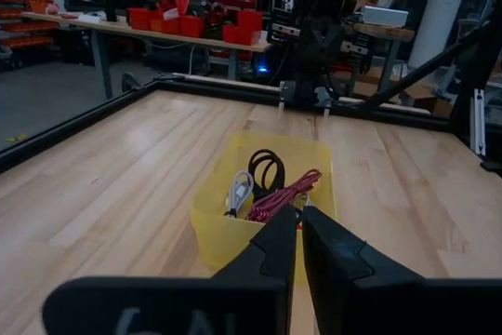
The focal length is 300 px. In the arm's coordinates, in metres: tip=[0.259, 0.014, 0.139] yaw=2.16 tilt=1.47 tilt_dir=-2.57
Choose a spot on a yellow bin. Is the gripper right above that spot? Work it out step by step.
Yellow bin: pixel (224, 233)
Spot straight below the gripper: below the picture
Gap right in the picture ≈ -0.042 m
Gap up in the picture ≈ 0.115 m
Picture right, in the arm's axes = (cos(yaw), sin(yaw)) = (cos(2.16), sin(2.16)) = (-0.556, 0.831)
Picture up, in the arm's axes = (-sin(yaw), cos(yaw)) = (-0.831, -0.556)
Move = gap right × picture right + gap up × picture up = -0.042 × (-0.556, 0.831) + 0.115 × (-0.831, -0.556) = (-0.072, -0.099) m
Goal = tip + move = (0.259, 0.014) + (-0.072, -0.099) = (0.187, -0.085) m
Distance to move = √((-0.072)² + (-0.099)²) = 0.122 m
Lined up (within 0.02 m)? 0.122 ≥ 0.02, so no
